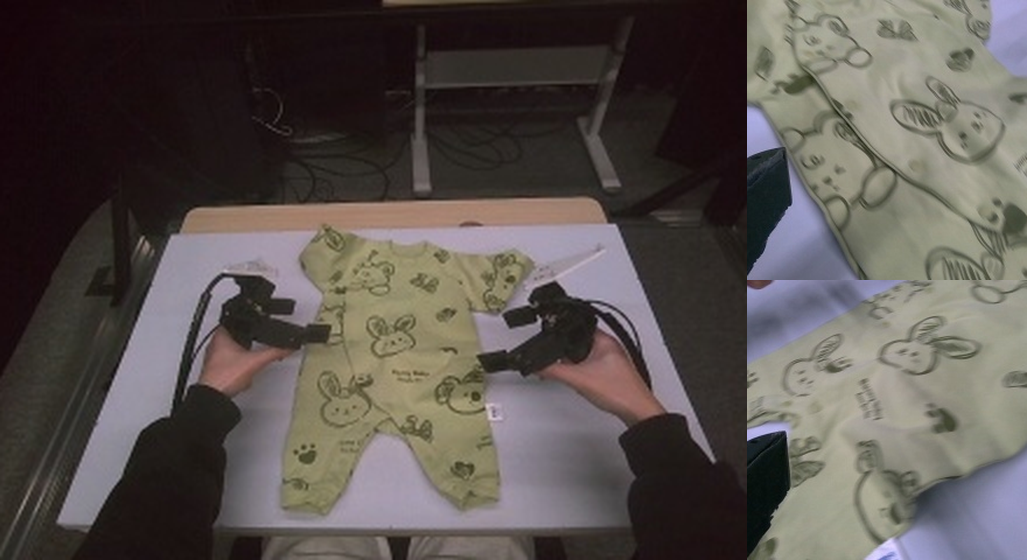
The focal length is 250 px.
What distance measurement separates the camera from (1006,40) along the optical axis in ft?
1.10

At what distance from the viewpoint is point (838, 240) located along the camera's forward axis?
0.14 metres

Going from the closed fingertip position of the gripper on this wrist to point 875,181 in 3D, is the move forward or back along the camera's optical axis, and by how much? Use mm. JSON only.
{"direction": "forward", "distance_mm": 52}

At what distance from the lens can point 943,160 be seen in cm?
18.4

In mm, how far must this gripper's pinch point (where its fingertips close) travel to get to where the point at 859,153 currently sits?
66

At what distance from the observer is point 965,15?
303 millimetres

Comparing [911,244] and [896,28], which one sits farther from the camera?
[896,28]

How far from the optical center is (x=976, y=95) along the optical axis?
0.801 feet

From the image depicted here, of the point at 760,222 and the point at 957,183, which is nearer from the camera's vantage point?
the point at 760,222

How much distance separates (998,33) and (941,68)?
15.2 centimetres

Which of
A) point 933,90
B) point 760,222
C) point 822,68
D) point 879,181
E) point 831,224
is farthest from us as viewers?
point 933,90

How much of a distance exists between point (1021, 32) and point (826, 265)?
39.2 cm

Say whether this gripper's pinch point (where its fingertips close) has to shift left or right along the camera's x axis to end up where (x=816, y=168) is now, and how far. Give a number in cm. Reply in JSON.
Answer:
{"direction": "left", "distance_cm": 5.5}

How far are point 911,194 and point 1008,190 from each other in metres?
0.08

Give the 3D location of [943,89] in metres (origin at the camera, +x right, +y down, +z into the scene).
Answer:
(0.053, -0.047, 0.234)

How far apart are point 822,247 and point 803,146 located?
63 millimetres

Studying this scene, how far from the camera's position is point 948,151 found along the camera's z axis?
19.1cm

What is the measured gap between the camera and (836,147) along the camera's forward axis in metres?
0.17

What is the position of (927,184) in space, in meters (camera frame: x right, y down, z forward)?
(0.027, 0.030, 0.170)

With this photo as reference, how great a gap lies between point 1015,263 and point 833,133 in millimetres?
150

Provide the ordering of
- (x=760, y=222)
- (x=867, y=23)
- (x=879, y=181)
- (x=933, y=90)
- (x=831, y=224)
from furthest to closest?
(x=867, y=23)
(x=933, y=90)
(x=879, y=181)
(x=831, y=224)
(x=760, y=222)

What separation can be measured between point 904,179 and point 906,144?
0.03 meters

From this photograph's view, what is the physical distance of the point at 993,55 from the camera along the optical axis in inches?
12.10

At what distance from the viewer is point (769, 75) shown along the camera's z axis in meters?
0.18

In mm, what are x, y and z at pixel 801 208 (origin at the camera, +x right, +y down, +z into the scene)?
(-49, 39, 145)

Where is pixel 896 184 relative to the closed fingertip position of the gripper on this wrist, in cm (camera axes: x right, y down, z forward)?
(-0.5, 2.2, 5.4)

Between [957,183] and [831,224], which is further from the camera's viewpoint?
[957,183]
